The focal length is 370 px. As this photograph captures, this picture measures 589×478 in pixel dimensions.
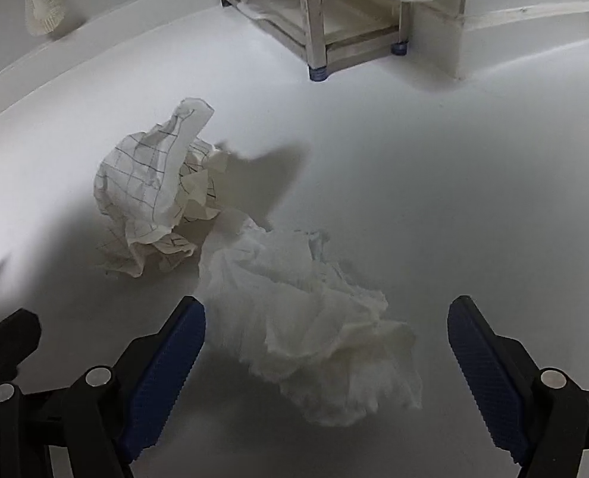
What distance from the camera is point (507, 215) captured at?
0.152 metres

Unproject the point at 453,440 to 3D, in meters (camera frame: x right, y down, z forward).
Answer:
(0.053, 0.072, 0.105)

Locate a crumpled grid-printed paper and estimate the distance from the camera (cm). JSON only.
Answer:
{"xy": [158, 190], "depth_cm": 11.9}

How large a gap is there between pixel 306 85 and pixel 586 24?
0.301 meters

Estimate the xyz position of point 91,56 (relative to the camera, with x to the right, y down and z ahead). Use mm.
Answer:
(-224, -190, 316)

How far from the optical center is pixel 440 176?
17.0 cm

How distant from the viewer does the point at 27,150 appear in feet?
0.785

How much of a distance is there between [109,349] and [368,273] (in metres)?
0.116

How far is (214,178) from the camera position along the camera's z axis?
0.188 m

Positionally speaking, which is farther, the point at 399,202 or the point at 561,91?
the point at 561,91

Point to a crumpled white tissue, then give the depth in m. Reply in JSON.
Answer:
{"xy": [319, 333], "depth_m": 0.125}

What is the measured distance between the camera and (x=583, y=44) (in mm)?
240

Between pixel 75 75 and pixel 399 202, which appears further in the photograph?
pixel 75 75

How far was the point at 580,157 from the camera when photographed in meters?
0.164

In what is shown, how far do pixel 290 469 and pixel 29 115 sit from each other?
0.365m

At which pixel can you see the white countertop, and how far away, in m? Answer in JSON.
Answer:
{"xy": [533, 226], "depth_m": 0.146}

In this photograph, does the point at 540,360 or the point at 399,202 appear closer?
the point at 540,360

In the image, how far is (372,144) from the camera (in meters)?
0.187

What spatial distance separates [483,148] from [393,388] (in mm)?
136

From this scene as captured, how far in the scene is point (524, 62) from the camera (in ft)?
0.728
